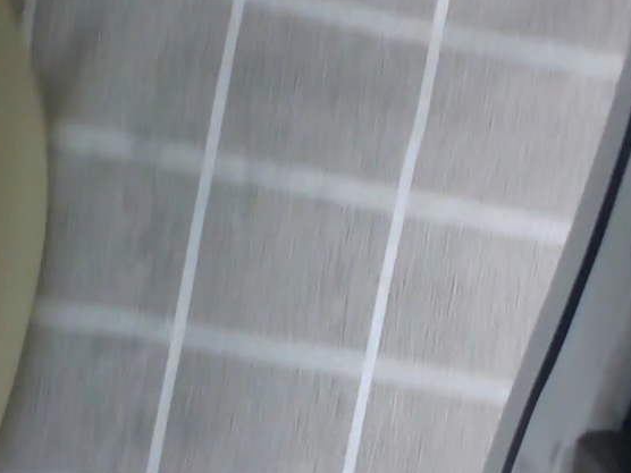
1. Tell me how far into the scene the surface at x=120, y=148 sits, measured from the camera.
I'd estimate 24.6 cm.
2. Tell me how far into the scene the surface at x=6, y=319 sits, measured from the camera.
I'd estimate 22.5 cm.
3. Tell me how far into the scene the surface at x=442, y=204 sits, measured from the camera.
I'd estimate 26.1 cm.
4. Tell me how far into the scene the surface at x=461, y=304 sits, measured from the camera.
I'd estimate 26.2 cm.
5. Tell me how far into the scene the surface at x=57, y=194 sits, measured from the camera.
I'd estimate 24.3 cm.
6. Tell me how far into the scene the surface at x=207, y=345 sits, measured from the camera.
I'd estimate 25.1 cm.
